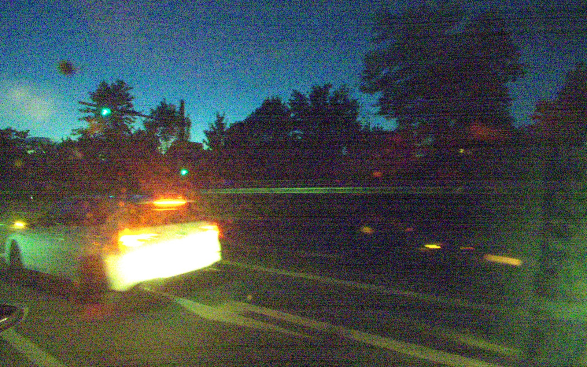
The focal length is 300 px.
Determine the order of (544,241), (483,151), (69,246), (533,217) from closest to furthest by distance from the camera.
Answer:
(69,246) → (544,241) → (533,217) → (483,151)

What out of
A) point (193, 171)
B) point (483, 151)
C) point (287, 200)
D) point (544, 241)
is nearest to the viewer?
point (544, 241)

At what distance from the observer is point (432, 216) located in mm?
12300

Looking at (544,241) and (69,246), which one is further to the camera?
(544,241)

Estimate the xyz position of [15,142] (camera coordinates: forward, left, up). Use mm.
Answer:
(49119, 45546, 7326)

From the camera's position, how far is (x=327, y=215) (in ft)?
45.8

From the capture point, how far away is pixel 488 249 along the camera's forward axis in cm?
813

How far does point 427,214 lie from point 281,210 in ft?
23.5

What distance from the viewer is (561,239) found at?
9.33m

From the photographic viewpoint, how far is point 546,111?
32.2 m

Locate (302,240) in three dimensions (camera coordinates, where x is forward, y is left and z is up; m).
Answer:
(9.32, -0.28, -1.53)

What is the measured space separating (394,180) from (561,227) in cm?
796

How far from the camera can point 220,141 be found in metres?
26.2

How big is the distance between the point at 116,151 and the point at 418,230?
35.4 metres

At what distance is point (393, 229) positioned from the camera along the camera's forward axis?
1200 centimetres

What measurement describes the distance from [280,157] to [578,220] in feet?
126

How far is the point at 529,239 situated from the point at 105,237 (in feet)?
38.4

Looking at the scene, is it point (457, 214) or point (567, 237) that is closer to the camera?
point (567, 237)

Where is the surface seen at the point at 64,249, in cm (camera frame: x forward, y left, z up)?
(431, 329, -83)

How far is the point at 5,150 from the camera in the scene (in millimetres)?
47547

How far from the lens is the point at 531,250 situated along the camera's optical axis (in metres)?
8.03

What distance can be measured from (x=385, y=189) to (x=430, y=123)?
205 inches

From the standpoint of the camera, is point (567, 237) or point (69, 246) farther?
point (567, 237)
